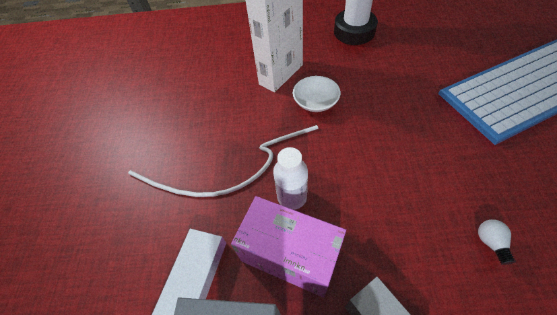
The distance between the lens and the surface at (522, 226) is 16.5 in.
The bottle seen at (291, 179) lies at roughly 15.3 in from the camera.
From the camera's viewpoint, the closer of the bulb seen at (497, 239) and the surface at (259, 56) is the bulb seen at (497, 239).
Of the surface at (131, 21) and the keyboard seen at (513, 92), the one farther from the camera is the surface at (131, 21).
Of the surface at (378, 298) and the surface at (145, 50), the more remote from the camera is the surface at (145, 50).
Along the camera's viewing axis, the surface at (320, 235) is 13.9 in out.
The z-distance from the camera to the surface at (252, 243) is 13.9 in.
